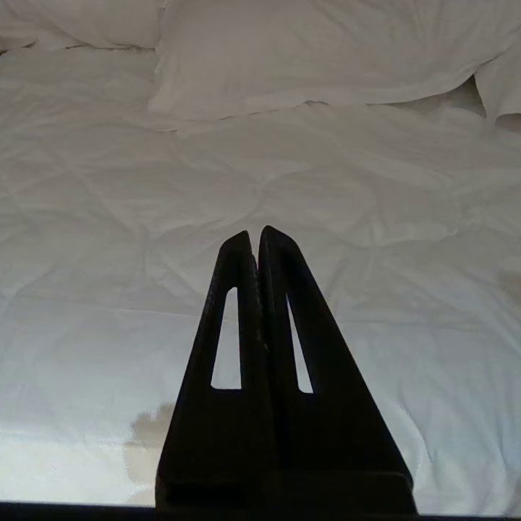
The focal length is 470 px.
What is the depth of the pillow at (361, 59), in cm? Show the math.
Physical span: about 60.6 cm
Endpoints: (160, 59), (488, 59)
Span in the image = 488 - 160 = 328 px
Distance = focal length * physical span / span in the image = 470 * 60.6 / 328 = 86.8 cm
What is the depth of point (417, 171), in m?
0.745
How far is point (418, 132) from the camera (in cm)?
82.5
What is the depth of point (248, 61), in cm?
87.4
